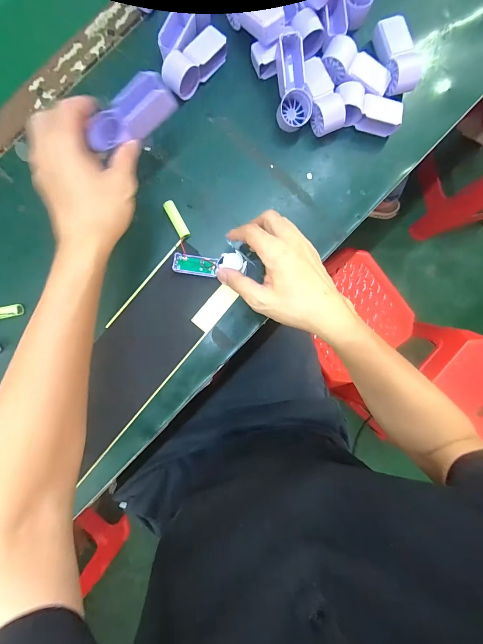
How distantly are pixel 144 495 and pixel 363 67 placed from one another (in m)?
0.707

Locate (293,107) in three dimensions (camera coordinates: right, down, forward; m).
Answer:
(0.070, -0.286, 0.389)

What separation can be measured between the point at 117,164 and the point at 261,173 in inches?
7.60

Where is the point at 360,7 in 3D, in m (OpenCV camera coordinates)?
(0.160, -0.422, 0.391)

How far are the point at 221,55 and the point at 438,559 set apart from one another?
1.868 feet

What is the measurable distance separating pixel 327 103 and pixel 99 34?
313 mm

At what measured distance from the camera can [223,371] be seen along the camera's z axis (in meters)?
0.565

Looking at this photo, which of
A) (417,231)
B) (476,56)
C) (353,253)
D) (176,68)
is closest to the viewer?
(176,68)

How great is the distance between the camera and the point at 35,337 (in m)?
0.257

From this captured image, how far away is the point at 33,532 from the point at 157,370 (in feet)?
0.638

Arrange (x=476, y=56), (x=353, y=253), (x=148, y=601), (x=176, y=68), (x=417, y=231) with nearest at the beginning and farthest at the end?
1. (x=148, y=601)
2. (x=176, y=68)
3. (x=476, y=56)
4. (x=353, y=253)
5. (x=417, y=231)

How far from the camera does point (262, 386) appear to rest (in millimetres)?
558

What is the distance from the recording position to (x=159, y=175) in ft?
1.272

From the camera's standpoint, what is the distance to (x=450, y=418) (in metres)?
0.337

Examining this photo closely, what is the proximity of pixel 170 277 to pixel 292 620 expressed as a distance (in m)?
0.344

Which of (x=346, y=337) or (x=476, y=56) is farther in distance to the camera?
(x=476, y=56)

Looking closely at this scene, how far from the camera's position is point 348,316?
294 mm

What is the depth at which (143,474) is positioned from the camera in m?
0.491

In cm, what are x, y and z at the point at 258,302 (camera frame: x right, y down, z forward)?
(1.8, -2.1, 30.3)

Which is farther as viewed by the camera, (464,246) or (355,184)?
(464,246)

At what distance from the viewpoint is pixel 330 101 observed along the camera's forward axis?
1.218ft

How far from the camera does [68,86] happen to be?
386mm

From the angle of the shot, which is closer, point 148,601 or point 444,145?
point 148,601
